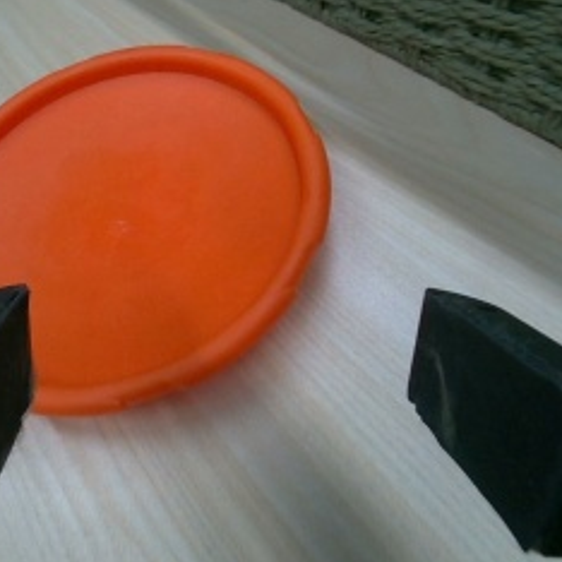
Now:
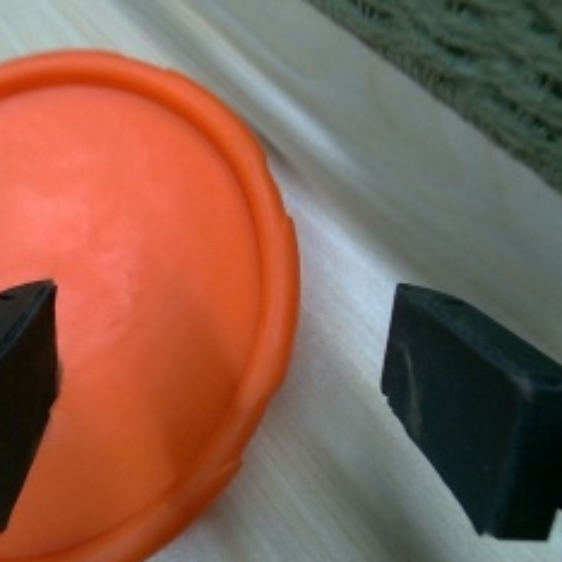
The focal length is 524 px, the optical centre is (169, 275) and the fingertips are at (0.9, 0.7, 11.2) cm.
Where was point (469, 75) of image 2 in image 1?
[441, 44]
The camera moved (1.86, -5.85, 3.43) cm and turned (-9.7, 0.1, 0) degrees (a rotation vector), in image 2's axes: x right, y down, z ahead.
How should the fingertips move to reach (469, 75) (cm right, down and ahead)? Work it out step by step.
Match in image 1: (441, 44)
Lens distortion: small
With the camera's turn undone = (441, 44) rotated by (9.7, -0.1, 0) degrees = (466, -71)
Disparity in y = -71 − 75 = -146 px
Pixels from centre = -71 − 275 = -346 px
Depth = (focal length × move down − pixels from centre × move ahead) ÷ disparity = (524 × (-5.85) − (-346) × 3.43) ÷ (-146) = (-3065.4 − (-1186.78)) ÷ (-146) = -1878.62 ÷ (-146) = 12.9 cm
Right of the camera = (x − centre x) × depth ÷ focal length = (469 − 169) × 12.9 ÷ 524 = 7.4 cm
Down from the camera = (y − centre y) × depth ÷ focal length = (75 − 275) × 12.9 ÷ 524 = -4.9 cm
Offset = (right, down, depth) − fingertips = (7.4, -4.9, 12.9) − (0.9, 0.7, 11.2) = (6.5, -5.6, 1.7) cm
Would the fingertips close on that exact spot? no
